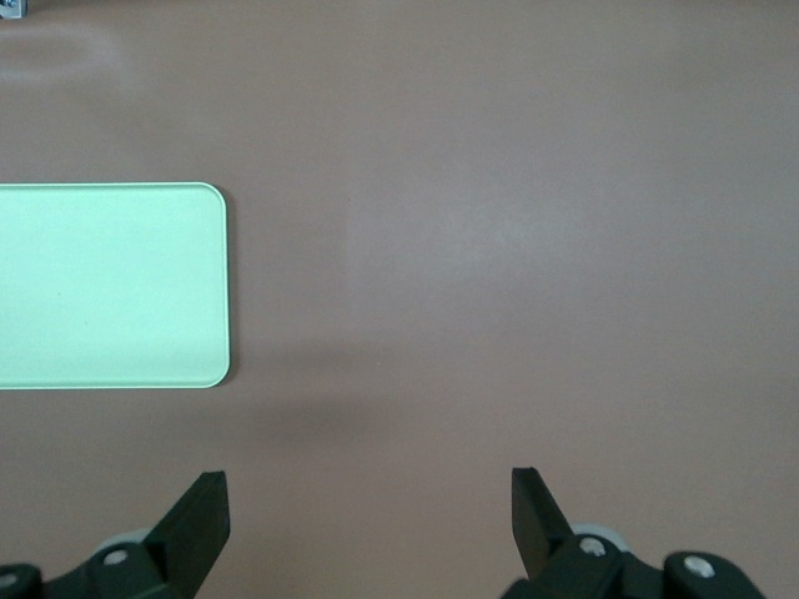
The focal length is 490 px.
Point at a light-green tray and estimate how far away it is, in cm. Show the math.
Pixel: (115, 268)
Opposite edges: (114, 184), (114, 387)
Size in pixels = 387 - 184 = 203 px
Physical size ≈ 26.9 cm
Distance = focal length × physical size / size in pixels = 490 × 26.9 / 203 = 64.9 cm
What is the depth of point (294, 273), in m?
0.633
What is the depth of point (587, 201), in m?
0.627
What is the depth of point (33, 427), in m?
0.644
